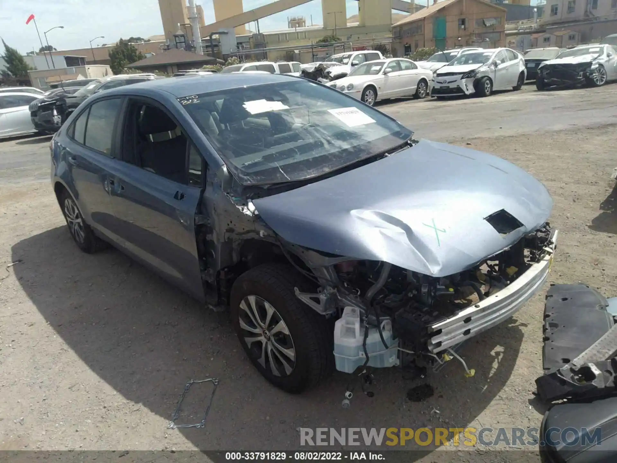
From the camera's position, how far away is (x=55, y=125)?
13.7 metres

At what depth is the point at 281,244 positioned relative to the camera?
2.66 m

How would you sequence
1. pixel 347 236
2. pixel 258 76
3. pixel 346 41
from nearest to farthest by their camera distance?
pixel 347 236
pixel 258 76
pixel 346 41

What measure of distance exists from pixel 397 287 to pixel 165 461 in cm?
159

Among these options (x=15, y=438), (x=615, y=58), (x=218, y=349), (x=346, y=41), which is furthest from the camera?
(x=346, y=41)

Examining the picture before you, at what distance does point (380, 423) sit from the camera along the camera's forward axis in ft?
8.62

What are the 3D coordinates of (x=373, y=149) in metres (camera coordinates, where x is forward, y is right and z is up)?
(3.35, 0.47, 0.59)

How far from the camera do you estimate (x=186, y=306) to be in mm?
4004

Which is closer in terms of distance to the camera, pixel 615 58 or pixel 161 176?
pixel 161 176

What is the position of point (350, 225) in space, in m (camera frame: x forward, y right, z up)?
(2.36, 0.22, 0.03)

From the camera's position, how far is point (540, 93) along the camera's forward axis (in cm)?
1552

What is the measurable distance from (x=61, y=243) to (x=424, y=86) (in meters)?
14.9

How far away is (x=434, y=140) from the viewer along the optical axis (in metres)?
9.29

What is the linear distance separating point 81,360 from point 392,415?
7.54 feet

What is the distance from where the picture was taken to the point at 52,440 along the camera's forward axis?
2727 millimetres

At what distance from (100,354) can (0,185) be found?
23.6ft

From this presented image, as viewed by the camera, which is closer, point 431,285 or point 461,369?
point 431,285

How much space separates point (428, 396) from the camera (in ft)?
9.12

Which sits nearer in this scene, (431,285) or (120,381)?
(431,285)

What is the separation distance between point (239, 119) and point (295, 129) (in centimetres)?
42

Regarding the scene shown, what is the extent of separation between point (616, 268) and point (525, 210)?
67.7 inches

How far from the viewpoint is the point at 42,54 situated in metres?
74.9

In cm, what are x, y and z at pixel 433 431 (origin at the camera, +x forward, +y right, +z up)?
(255, 69, -110)
